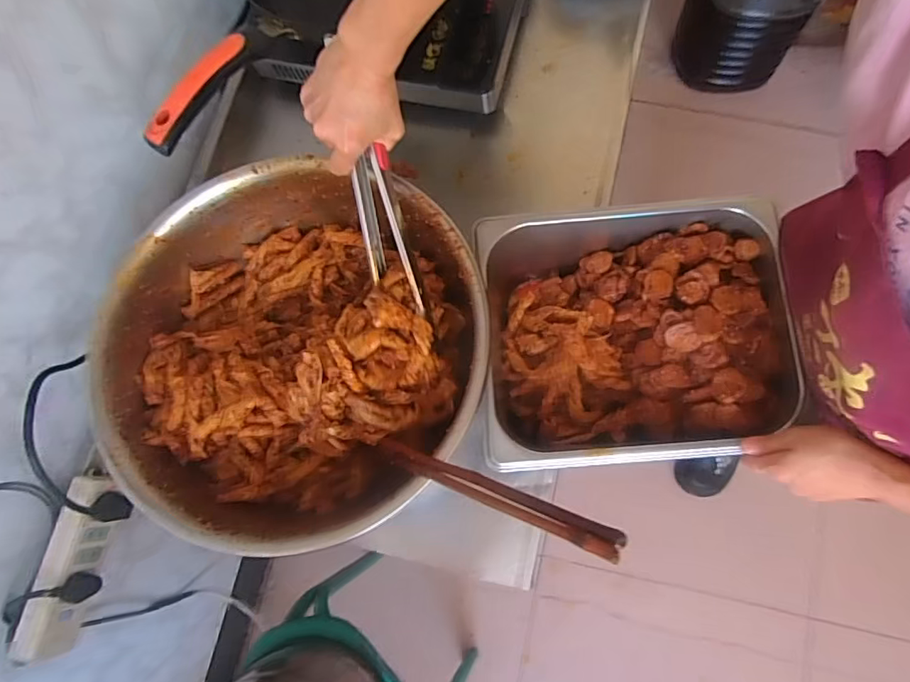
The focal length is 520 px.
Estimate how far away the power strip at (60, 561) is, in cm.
60.9
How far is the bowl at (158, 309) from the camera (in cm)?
57.1
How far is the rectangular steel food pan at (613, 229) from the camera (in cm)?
58.4
